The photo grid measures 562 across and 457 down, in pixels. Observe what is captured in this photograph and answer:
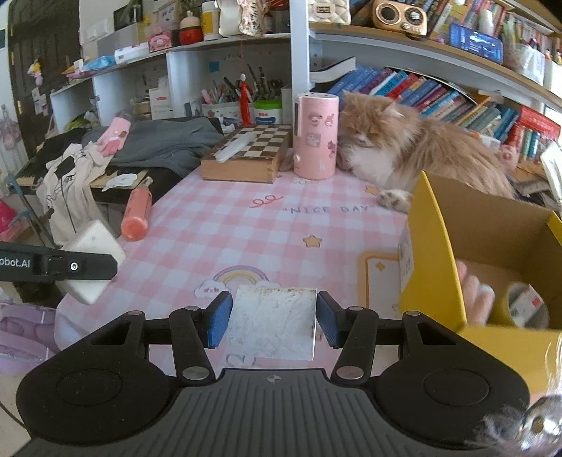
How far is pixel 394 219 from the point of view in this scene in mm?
393

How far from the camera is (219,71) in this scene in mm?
835

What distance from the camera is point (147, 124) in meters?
0.65

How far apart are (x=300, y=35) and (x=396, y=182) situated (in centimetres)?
39.6

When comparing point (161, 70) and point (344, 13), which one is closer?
point (344, 13)

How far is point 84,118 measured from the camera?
2.847 ft

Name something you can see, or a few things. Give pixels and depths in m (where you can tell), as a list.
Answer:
- tape roll (525, 306)
- open yellow cardboard box (439, 253): 0.175 m
- flat white scuffed block (274, 323): 0.122 m

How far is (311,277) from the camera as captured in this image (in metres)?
0.30

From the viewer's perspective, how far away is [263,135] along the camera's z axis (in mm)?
597

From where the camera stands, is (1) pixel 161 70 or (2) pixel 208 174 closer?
(2) pixel 208 174

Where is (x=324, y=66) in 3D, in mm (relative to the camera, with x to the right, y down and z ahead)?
(171, -550, 725)

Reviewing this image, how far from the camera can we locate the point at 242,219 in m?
0.40

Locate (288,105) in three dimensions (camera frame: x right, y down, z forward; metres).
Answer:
(0.046, -0.350, 0.657)

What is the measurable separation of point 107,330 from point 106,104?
1.13 metres

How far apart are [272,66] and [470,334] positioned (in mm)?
913

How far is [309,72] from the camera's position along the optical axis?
1.819 ft

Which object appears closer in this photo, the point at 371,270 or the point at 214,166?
the point at 371,270

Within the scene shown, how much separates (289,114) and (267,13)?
0.31 m
